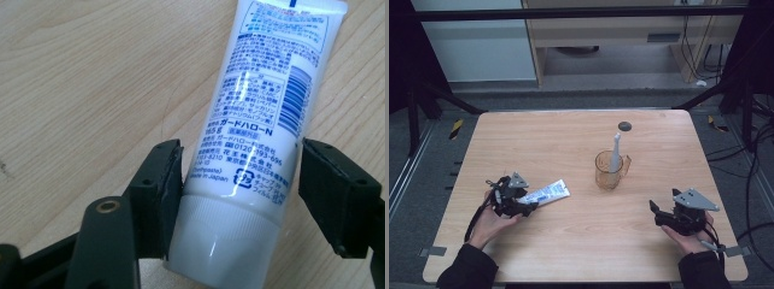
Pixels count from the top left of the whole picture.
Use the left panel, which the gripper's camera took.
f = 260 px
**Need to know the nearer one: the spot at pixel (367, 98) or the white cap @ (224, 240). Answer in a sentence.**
Comparing how far the spot at pixel (367, 98) and the white cap @ (224, 240) are from the camera, the nearer is the white cap @ (224, 240).

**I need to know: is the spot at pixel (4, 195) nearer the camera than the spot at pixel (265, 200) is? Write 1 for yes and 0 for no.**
0

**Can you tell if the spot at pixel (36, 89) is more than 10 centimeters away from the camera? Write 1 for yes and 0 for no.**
1

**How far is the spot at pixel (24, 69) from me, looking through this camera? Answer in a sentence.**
The picture puts the spot at pixel (24, 69) at a depth of 16.3 centimeters.

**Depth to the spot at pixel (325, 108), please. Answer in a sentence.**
From the lens, the spot at pixel (325, 108) is about 13.0 centimeters away.

